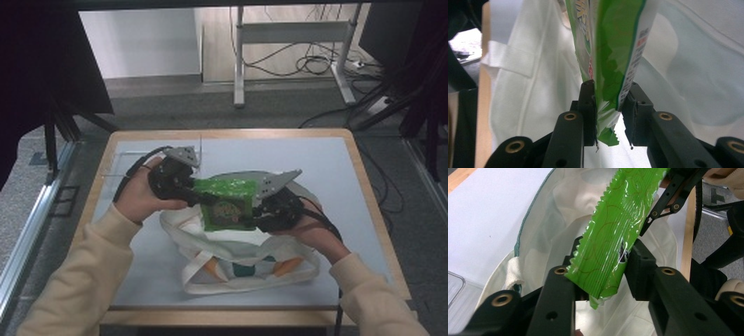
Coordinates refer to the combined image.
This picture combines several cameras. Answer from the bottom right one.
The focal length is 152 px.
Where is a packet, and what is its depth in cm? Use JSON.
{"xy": [612, 234], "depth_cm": 8.3}
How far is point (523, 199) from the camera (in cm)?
33.2
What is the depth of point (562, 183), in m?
0.236
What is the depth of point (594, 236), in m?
0.080
